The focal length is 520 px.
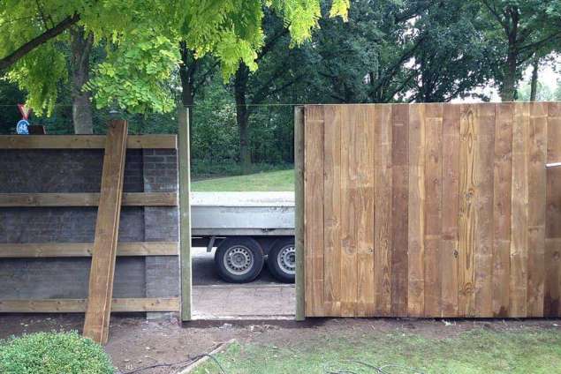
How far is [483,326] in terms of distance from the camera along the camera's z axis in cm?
509

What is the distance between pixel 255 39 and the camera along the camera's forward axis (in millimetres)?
5367

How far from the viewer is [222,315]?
18.2 feet

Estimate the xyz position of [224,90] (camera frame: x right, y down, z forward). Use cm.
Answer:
(-340, -591, 3188)

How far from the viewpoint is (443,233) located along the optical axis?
511cm

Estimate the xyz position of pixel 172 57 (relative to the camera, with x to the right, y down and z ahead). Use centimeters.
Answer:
(-106, -127, 512)

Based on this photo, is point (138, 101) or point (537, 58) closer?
point (138, 101)

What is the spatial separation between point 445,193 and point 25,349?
150 inches

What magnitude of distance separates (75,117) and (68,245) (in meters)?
9.09

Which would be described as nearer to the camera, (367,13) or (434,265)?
(434,265)

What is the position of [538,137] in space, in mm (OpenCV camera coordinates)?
(2503, -484, 5059)

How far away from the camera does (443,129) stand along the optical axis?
200 inches

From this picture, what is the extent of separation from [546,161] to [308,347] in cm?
291

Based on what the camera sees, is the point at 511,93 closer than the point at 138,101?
No

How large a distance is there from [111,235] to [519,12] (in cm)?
2855

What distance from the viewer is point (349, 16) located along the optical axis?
86.4 feet

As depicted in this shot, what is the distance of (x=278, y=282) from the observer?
787 cm

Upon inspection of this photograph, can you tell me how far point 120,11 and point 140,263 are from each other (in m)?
2.44

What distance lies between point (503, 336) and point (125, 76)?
4286mm

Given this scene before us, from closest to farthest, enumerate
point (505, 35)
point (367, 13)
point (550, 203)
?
point (550, 203), point (367, 13), point (505, 35)

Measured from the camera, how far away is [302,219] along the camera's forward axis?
516cm

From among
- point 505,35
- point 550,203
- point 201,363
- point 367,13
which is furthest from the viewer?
point 505,35

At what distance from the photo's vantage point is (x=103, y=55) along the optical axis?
20.9 metres
